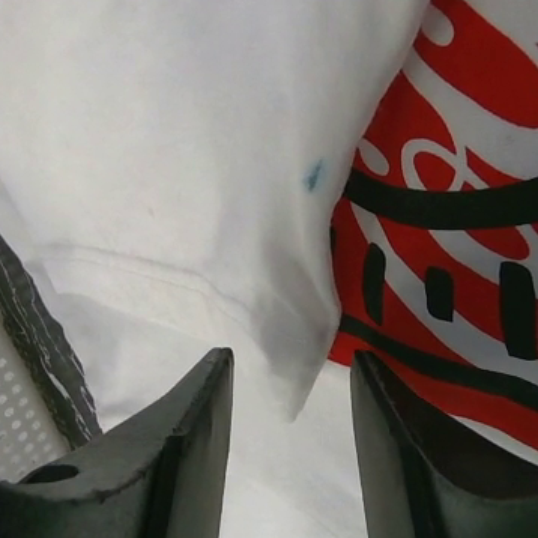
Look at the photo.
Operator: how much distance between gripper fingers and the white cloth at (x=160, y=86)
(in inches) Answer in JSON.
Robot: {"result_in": 3.1}
